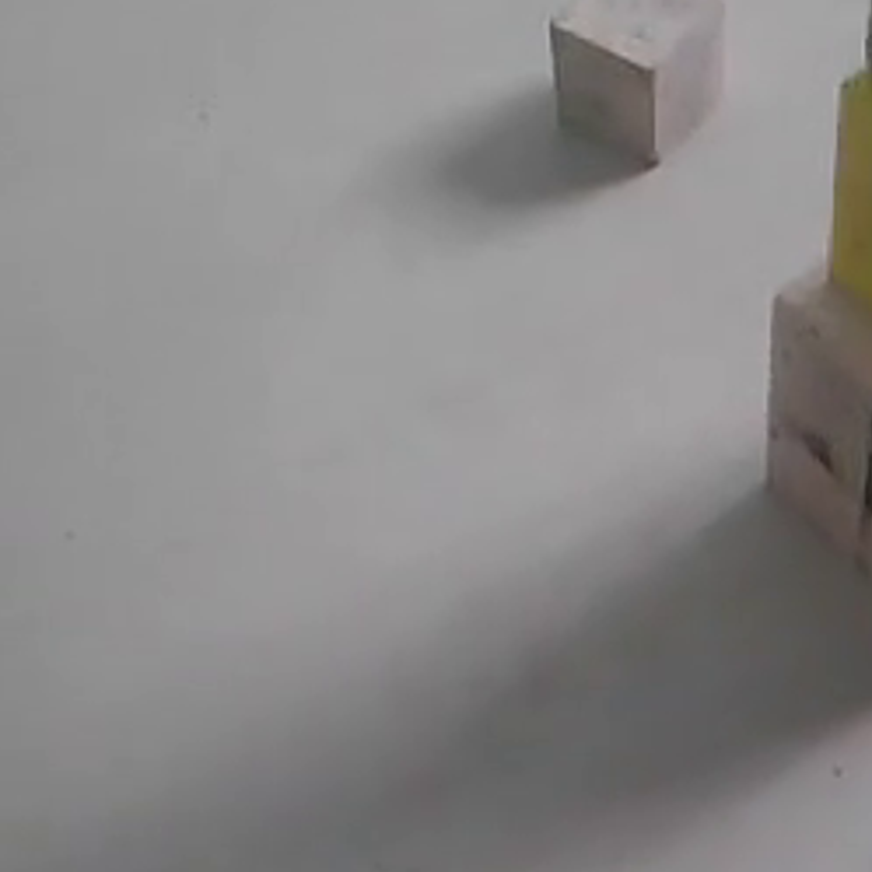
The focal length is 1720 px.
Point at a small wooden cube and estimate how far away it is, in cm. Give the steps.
Position in the image: (639, 47)
Opposite edges: (554, 19), (719, 97)
Size in the image = sqrt((719 - 554)^2 + (97 - 19)^2) = 183 px
Actual size: about 5.9 cm
Distance = focal length * actual size / size in the image = 1720 * 5.9 / 183 = 55.5 cm
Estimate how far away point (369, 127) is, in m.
0.564
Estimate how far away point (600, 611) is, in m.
0.468
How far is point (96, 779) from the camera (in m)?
0.445
